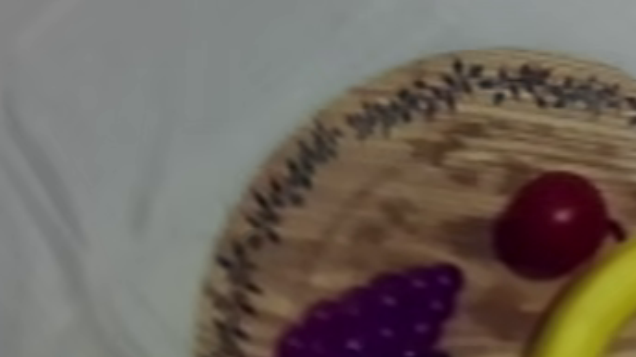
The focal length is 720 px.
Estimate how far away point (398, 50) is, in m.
0.42
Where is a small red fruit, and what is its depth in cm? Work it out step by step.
Location: (553, 226)
Edges: (517, 192), (583, 259)
Apparent size = sqrt((583 - 517)^2 + (259 - 192)^2) = 94 px
True size ≈ 4.7 cm
Distance from the camera = focal length * true size / apparent size = 720 * 4.7 / 94 = 36.0 cm
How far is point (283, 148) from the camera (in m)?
0.41
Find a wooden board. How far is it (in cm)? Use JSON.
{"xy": [378, 195], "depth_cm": 39.9}
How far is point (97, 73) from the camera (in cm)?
45.0
